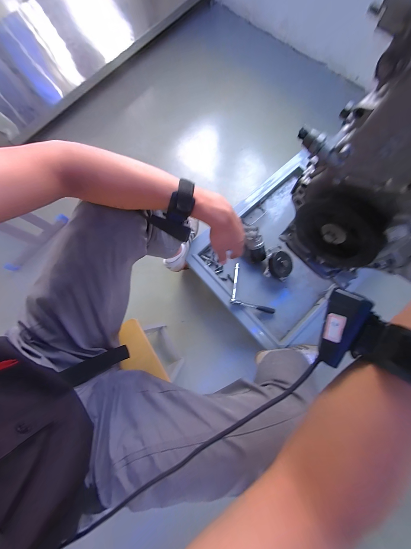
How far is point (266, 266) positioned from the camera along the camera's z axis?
2.627ft

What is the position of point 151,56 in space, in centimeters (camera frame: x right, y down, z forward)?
(-31.7, -128.7, 115.3)

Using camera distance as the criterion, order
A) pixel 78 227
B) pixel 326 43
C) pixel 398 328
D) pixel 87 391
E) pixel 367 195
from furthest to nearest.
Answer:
pixel 326 43, pixel 87 391, pixel 78 227, pixel 367 195, pixel 398 328

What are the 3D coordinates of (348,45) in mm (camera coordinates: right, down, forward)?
(959, -1536, 1313)

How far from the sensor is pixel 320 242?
1.234 ft

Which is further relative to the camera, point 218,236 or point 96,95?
point 96,95

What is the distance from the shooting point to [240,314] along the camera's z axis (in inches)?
31.17

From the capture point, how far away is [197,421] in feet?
1.00

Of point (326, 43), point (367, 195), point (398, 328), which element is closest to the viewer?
point (398, 328)

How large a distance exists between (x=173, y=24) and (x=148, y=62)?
0.31m

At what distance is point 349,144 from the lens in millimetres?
241

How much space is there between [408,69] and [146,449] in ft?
1.77

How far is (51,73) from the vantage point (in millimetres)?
1422

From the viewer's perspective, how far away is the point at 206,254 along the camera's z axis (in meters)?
0.85

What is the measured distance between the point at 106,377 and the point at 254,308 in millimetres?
568

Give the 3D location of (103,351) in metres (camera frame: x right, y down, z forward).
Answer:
(-0.216, 0.163, 0.416)

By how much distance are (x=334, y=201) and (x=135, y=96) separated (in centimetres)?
148.6

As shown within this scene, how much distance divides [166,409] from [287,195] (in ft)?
3.14

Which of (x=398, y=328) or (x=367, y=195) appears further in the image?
(x=367, y=195)

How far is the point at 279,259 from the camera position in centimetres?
78.1

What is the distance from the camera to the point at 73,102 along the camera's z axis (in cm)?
114.6

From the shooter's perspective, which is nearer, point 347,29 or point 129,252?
point 129,252

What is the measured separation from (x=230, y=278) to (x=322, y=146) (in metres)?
0.60
